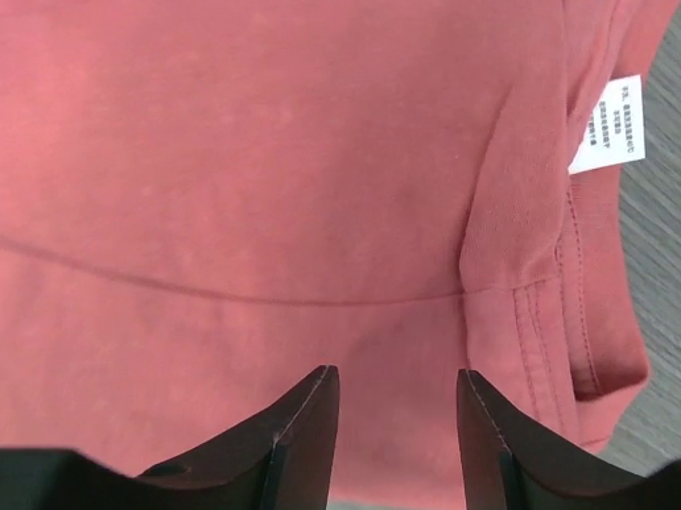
What lateral offset do the fingertips have to make up to be aligned with the small white label?
Answer:
2.8 inches right
Fingertips to the pink t-shirt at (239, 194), what's the distance?
Answer:
2.9 inches
From the camera, how far is the small white label?
Answer:
6.6 inches
